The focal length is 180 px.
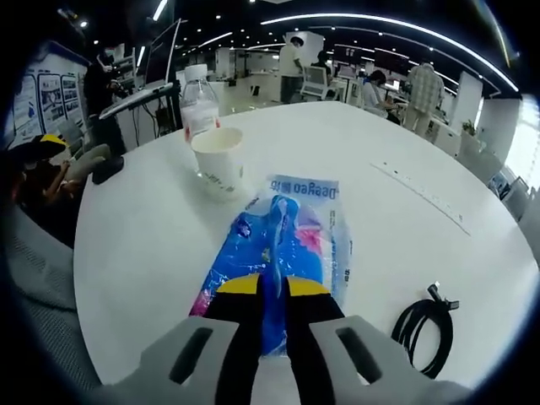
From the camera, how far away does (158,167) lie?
30.3 centimetres

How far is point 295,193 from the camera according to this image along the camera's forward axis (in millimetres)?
239

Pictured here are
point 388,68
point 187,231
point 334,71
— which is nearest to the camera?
point 187,231

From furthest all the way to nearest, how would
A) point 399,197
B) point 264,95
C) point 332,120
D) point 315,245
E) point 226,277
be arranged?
1. point 264,95
2. point 332,120
3. point 399,197
4. point 315,245
5. point 226,277

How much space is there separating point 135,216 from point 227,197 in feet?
0.49

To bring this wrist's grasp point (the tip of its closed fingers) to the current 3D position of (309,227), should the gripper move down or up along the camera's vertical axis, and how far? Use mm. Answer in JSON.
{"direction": "up", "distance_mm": 27}

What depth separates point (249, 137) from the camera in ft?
1.33

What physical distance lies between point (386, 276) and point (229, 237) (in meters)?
0.17

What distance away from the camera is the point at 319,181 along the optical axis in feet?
0.77

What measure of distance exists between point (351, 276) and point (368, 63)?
11.732 feet

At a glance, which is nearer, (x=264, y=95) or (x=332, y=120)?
(x=332, y=120)

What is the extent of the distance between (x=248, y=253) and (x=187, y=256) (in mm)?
76

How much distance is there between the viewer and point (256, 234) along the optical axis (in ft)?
0.54

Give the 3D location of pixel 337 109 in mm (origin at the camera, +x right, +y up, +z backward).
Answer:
(300, 419, -710)

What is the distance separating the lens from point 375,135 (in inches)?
19.31

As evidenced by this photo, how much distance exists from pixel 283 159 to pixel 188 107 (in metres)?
0.19

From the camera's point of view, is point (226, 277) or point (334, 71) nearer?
point (226, 277)

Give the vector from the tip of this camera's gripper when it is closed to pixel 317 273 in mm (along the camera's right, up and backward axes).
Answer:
(27, -9, -14)

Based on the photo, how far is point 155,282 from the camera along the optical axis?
14.3cm

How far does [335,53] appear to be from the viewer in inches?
95.43

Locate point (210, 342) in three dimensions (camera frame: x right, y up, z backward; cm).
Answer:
(-2.2, -5.1, -4.6)

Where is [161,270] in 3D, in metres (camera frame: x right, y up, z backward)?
(-0.121, -0.076, -0.155)

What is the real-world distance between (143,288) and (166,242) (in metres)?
0.07

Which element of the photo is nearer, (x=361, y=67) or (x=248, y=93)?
(x=361, y=67)

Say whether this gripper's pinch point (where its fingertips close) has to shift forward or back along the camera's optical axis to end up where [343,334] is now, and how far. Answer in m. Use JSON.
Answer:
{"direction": "back", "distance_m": 0.076}

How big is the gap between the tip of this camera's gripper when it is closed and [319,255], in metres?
0.04

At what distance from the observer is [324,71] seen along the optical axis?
211.0cm
